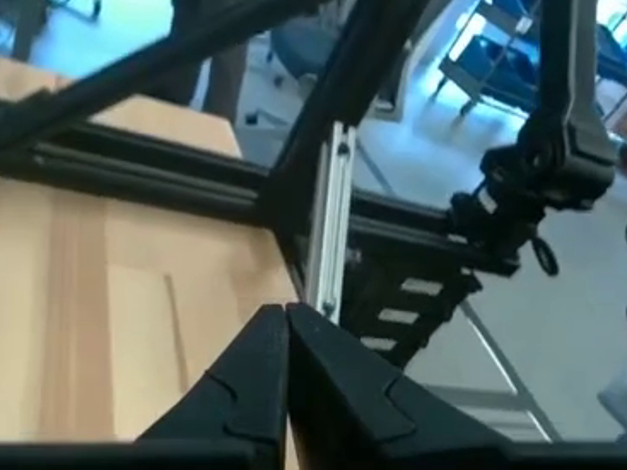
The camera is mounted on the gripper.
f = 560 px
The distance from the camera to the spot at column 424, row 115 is 400.4 centimetres.
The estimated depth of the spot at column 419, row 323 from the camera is 58.5 centimetres.
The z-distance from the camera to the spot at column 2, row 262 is 30.2 centimetres.
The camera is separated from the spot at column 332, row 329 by 9.4 centimetres.
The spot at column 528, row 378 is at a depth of 206.9 centimetres.
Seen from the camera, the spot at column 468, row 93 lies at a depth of 430.9 centimetres.
